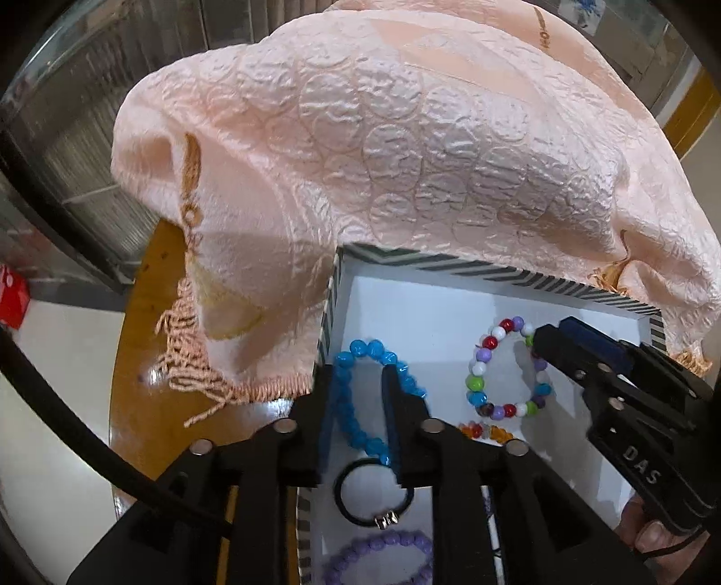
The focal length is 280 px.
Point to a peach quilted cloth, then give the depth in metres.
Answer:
[406, 149], 0.115 metres

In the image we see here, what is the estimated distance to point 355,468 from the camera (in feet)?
0.443

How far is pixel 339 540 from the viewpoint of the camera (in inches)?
4.65

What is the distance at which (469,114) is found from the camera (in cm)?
9.5

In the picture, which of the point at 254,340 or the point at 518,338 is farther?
the point at 518,338

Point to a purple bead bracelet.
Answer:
(383,558)

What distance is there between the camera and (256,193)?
0.380ft

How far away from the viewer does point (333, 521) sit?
12.3 centimetres

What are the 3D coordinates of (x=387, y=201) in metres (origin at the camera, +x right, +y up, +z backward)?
(0.015, 0.058, -0.152)

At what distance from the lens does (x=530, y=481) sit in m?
0.050

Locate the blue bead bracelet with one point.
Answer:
(361,349)

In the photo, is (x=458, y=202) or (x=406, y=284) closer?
(x=458, y=202)

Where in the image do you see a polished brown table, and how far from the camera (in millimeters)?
(135, 324), 155 millimeters

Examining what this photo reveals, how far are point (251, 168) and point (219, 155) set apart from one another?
24 mm

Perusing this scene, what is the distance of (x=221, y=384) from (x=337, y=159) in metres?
0.144

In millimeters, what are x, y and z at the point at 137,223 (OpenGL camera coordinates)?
(-716, 251, -642)

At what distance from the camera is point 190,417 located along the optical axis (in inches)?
5.53

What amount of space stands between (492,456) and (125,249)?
1.220 meters

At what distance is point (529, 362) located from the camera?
16.4cm

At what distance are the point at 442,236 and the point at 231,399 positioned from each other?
0.559 feet

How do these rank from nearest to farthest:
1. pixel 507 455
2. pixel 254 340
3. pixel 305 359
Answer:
1. pixel 507 455
2. pixel 254 340
3. pixel 305 359
